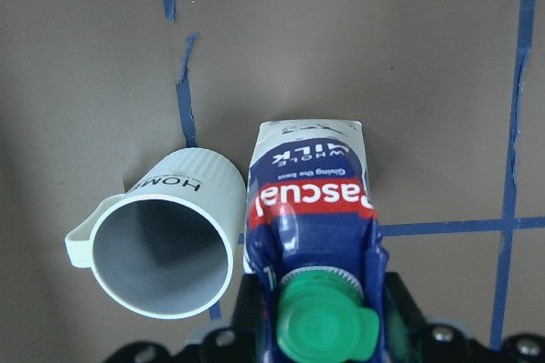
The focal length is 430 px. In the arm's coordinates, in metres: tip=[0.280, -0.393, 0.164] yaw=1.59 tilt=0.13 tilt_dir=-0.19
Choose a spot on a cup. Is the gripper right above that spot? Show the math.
Cup: at (156, 243)
Spot straight below the gripper: (309, 165)
Error right in the picture ≈ -0.111 m
Error up in the picture ≈ -0.047 m
Picture right, in the arm's axes = (cos(yaw), sin(yaw)) = (cos(1.59), sin(1.59)) = (-0.019, 1.000)
Picture up, in the arm's axes = (-sin(yaw), cos(yaw)) = (-1.000, -0.019)
Move = error right · picture right + error up · picture up = -0.111 · (-0.019, 1.000) + (-0.047) · (-1.000, -0.019) = (0.049, -0.110) m
Goal = tip + move = (0.280, -0.393) + (0.049, -0.110) = (0.329, -0.503) m
Distance to move = √(0.049² + (-0.110)²) = 0.120 m
Lined up (within 0.02 m)? 0.120 ≥ 0.02, so no
